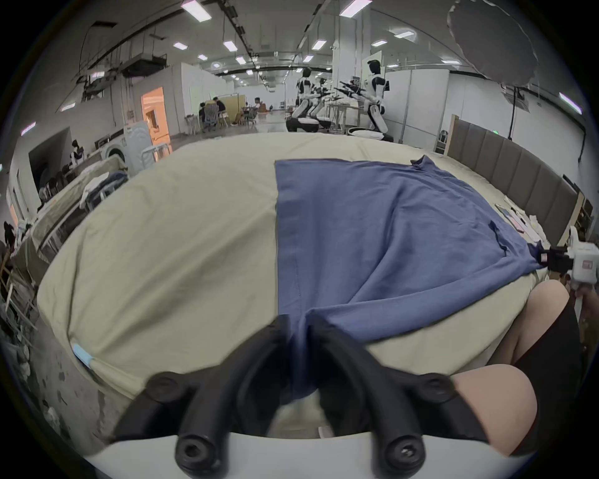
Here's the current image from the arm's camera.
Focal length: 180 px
How far apart, point to point, are the spot at (214, 358) and the spot at (331, 301)?
Options: 17 centimeters | 5 centimeters | 7 centimeters | 11 centimeters

11 centimeters

From where this photo was taken, how far away is the spot at (362, 227)?
Options: 22 centimeters | 36 centimeters | 14 centimeters

22 centimeters

How much distance separates the camera from the spot at (214, 358)?
Options: 23 centimeters | 11 centimeters

11 centimeters

